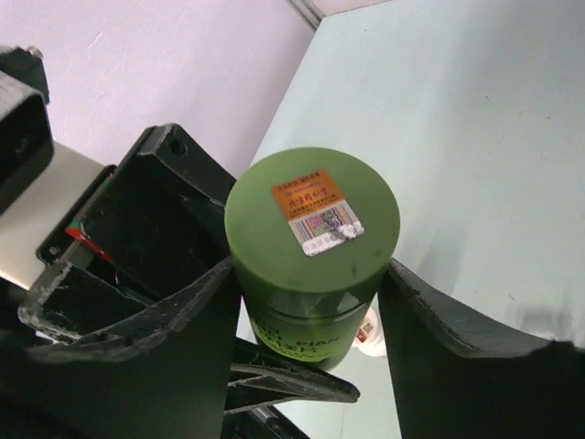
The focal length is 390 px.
From where the picture was taken, the spot at pixel (549, 37) is about 46.9 centimeters away.
The distance from the camera to the spot at pixel (239, 244) is 10.6 centimeters.
The camera sees the spot at pixel (269, 75) at a depth of 86.0 centimeters.
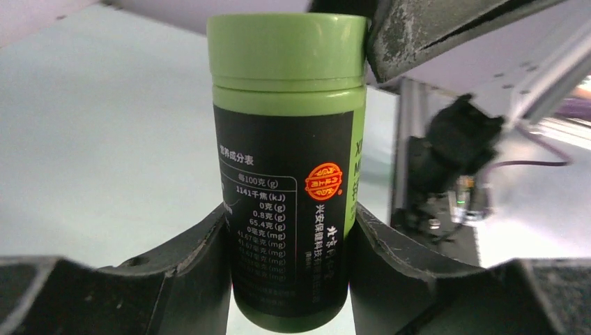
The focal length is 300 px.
From where the picture was taken, the spot at pixel (15, 31) is about 54.4 centimeters away.
The distance from the camera to the spot at pixel (359, 300) is 11.8 centimeters.
The camera sees the spot at pixel (220, 258) at a depth of 10.5 centimeters.
